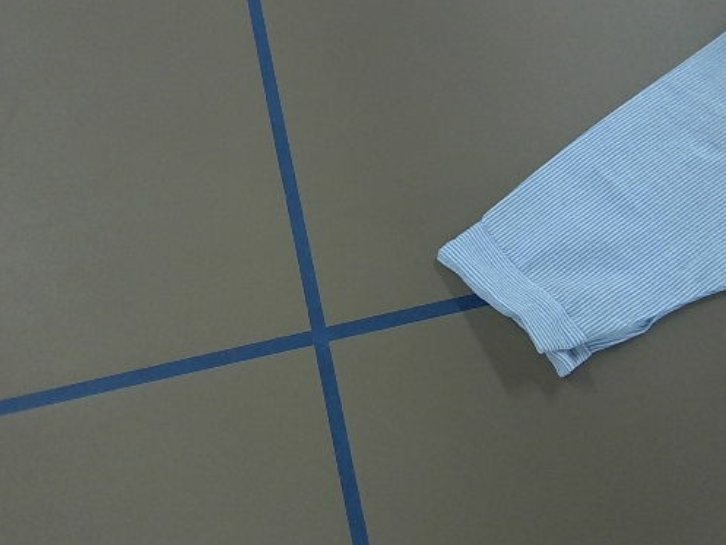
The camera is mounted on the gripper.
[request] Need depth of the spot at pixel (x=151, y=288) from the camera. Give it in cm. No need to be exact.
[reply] around 47 cm
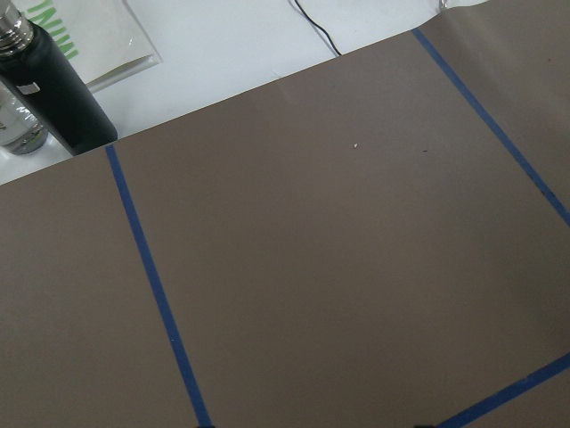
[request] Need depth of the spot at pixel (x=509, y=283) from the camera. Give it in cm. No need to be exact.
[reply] around 39 cm
